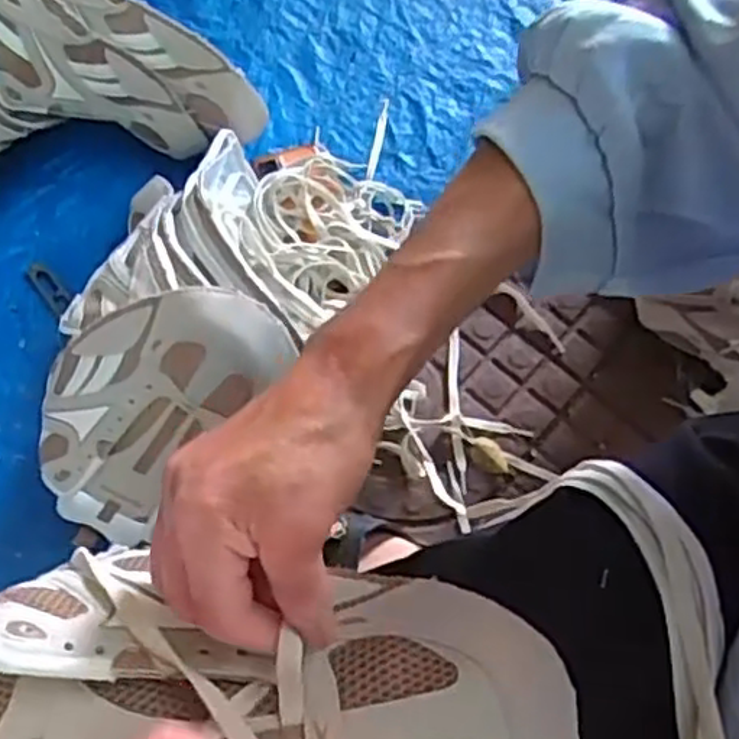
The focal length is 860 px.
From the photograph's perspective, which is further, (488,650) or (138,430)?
(138,430)

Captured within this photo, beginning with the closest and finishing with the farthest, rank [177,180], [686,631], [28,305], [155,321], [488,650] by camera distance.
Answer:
[488,650]
[686,631]
[155,321]
[28,305]
[177,180]

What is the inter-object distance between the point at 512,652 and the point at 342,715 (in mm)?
65

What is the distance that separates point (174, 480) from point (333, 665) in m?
0.091

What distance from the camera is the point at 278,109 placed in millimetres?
877

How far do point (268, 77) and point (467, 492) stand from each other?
476 mm

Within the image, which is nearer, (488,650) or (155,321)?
(488,650)

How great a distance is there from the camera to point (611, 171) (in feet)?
1.098

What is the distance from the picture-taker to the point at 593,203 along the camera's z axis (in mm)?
343

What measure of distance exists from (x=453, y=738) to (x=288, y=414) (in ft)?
0.393

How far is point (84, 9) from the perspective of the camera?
0.667 metres

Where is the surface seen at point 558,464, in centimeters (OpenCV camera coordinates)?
(16.3, 8.3, 79.1)

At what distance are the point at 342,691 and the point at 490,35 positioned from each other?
0.835 m

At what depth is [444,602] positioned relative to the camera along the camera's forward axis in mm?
338

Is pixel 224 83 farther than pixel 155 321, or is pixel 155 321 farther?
pixel 224 83

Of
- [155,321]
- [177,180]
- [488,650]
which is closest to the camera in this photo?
[488,650]

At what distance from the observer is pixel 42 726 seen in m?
0.296

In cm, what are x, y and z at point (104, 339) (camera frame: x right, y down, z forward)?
(-18.6, -2.1, 58.2)

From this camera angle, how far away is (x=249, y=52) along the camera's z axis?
0.903m

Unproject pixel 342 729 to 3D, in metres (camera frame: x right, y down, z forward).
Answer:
(-0.011, 0.123, 0.301)

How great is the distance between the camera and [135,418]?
57.3cm

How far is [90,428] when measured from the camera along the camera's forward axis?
580mm

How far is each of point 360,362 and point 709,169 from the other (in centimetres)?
16.4
